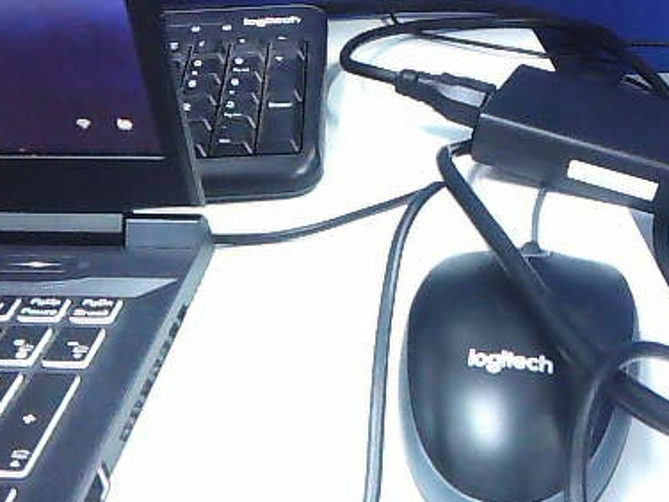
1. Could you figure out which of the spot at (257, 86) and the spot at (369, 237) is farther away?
the spot at (257, 86)
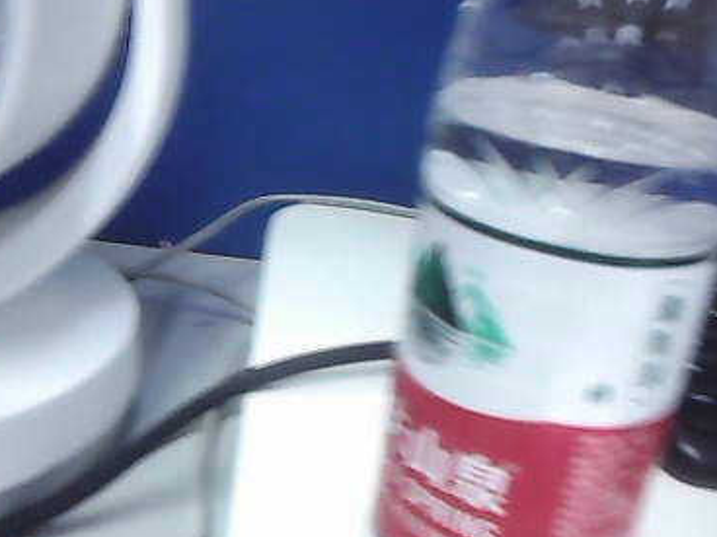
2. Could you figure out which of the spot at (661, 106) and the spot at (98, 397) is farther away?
the spot at (98, 397)
